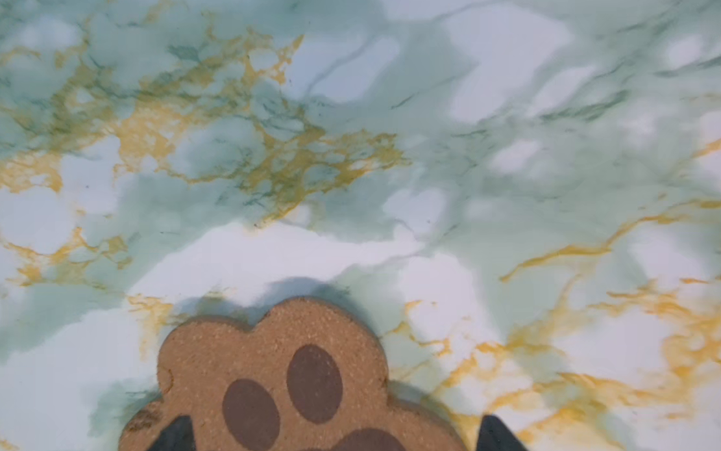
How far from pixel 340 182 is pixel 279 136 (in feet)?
0.09

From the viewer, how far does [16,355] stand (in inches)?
6.86

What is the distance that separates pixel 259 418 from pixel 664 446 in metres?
0.13

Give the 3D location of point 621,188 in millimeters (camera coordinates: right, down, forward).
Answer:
(85, -12, 149)

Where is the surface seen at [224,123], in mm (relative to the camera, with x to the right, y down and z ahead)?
(-51, -37, 160)

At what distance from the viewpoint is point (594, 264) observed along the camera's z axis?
0.15 metres

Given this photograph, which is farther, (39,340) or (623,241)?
(39,340)

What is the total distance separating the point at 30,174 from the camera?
169 millimetres

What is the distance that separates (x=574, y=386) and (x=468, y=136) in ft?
0.28

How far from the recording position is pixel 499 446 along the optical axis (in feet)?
0.29

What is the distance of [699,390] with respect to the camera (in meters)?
0.15

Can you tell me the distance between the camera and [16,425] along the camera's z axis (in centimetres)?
17.6

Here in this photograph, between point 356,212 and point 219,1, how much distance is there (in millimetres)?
91

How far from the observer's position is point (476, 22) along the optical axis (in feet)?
0.49

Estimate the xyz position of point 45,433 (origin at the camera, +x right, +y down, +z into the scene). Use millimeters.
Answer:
(-128, 78, 175)

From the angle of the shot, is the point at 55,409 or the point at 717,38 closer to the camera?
the point at 717,38

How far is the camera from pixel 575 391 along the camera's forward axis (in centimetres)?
15.3

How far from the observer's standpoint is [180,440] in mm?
89

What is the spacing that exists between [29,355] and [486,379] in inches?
7.03

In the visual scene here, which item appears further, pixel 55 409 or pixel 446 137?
pixel 55 409

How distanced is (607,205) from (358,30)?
10.1 cm
